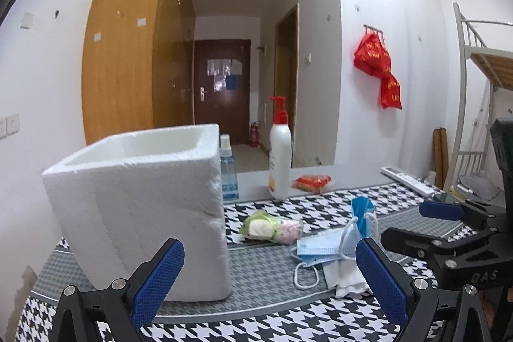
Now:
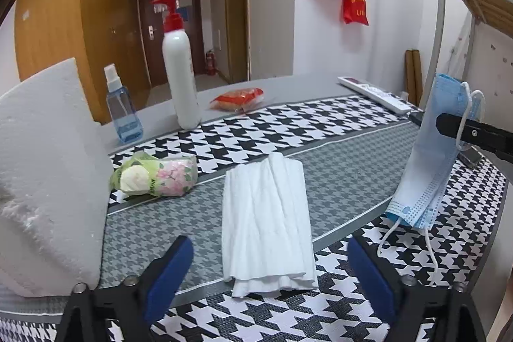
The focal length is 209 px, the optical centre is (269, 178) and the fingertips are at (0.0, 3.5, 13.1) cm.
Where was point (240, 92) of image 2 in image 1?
[316, 177]
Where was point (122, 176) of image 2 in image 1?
[251, 224]
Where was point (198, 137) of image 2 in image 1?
[290, 207]
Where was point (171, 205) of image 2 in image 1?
[284, 249]
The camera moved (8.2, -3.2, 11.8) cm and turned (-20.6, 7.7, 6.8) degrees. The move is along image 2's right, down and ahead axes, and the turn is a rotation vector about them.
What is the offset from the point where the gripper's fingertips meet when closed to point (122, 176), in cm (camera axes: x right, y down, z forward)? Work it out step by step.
In image 1: (251, 224)
Lens distortion: too large to triangulate
Depth by eye ≈ 16.7 cm
Right of the camera ≈ -14.3 cm
Down from the camera ≈ -0.2 cm
Offset = (right, down, depth) - fingertips = (-14.3, -0.2, 16.7) - (0.0, 3.5, 13.1) = (-14.3, -3.7, 3.6) cm
Is that point where the fingertips would close? no
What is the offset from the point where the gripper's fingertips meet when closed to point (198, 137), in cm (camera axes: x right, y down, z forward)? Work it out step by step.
In image 1: (290, 207)
Lens distortion: too large to triangulate
Depth by eye ≈ 27.0 cm
Right of the camera ≈ -9.7 cm
Down from the camera ≈ -5.6 cm
Offset = (right, down, depth) - fingertips = (-9.7, -5.6, 27.0) - (0.0, 3.5, 13.1) = (-9.7, -9.1, 13.9) cm
Is that point where the fingertips would close? no
